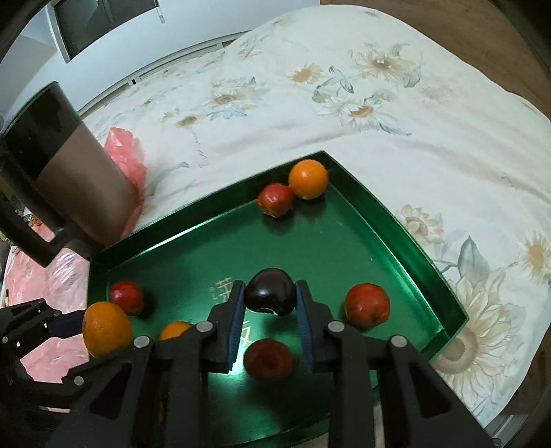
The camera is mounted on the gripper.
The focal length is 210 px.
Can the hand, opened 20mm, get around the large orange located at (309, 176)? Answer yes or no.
no

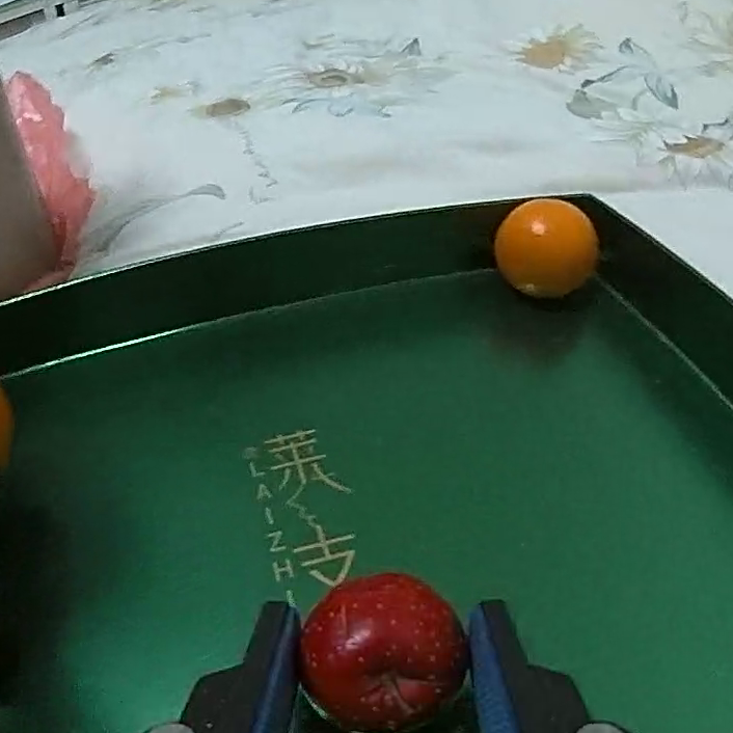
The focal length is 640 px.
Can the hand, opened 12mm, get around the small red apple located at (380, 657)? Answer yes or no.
no

